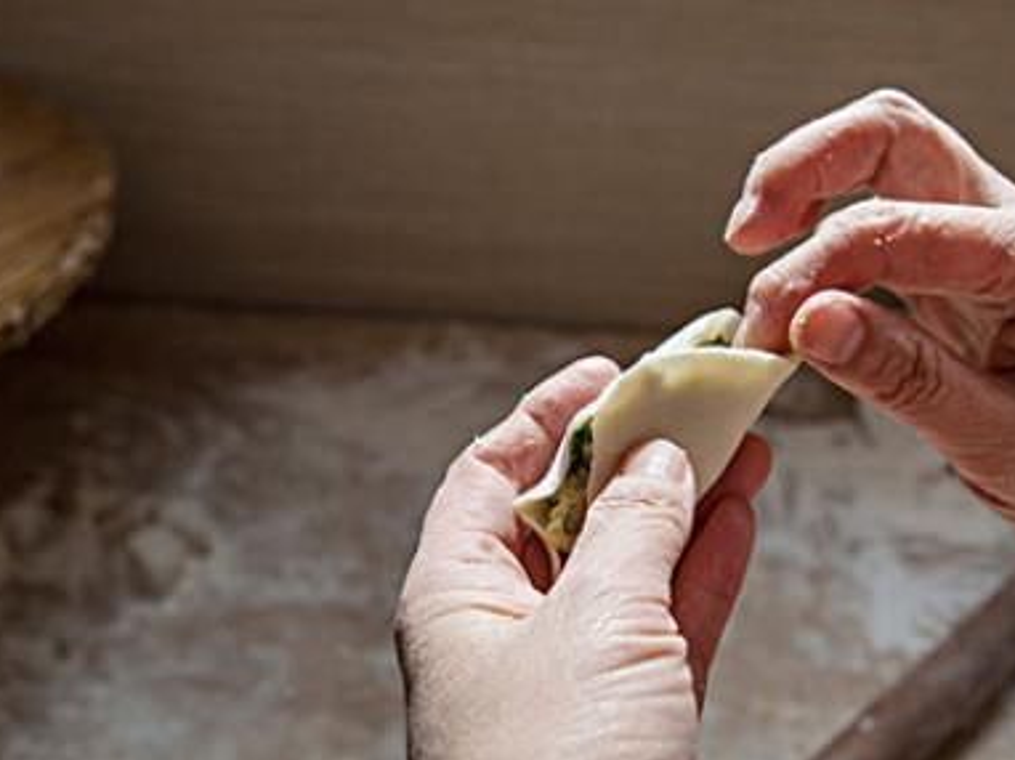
**Question:** Distance of the dumpling wrapper at (x=657, y=407) from the lens? Report lengths in centimetres.
**Answer:** Roughly 65.7 cm.

